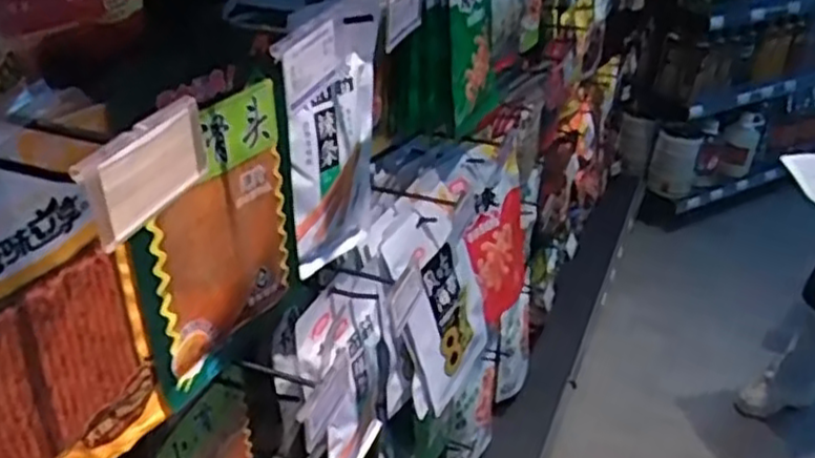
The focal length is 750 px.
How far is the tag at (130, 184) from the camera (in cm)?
36.4
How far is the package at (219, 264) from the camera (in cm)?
59.2
